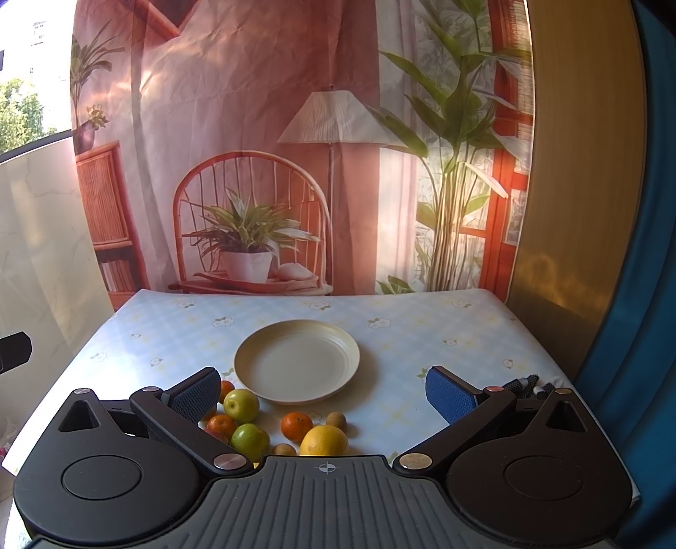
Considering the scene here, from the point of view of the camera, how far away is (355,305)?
2.246ft

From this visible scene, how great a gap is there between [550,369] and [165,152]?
0.988 m

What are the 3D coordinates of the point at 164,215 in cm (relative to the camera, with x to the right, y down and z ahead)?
(-43.0, -21.7, 76.1)

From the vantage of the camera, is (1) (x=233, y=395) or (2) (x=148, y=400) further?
(1) (x=233, y=395)

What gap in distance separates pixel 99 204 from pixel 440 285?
1020 millimetres

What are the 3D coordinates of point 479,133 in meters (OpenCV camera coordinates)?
(0.365, -0.378, 0.599)

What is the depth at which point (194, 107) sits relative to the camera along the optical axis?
1.991 ft

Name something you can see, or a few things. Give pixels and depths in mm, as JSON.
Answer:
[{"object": "big yellow citrus", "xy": [325, 441], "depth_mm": 324}, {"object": "printed backdrop", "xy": [252, 147], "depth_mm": 659}, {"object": "empty cream plate", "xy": [297, 360], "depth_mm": 524}, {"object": "wooden panel", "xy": [570, 169], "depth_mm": 542}, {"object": "table", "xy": [402, 332], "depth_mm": 589}]

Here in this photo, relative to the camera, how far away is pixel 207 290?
872mm

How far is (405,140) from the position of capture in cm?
63.3

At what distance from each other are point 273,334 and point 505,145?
2.237 ft

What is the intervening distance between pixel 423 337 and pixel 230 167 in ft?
1.876

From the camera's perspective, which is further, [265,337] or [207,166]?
[207,166]

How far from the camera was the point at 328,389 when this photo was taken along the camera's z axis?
1.521 ft

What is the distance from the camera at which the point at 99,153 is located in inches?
26.04

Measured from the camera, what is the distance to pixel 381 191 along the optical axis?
2.303ft

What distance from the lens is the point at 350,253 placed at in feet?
2.589

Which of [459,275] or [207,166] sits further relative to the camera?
[459,275]
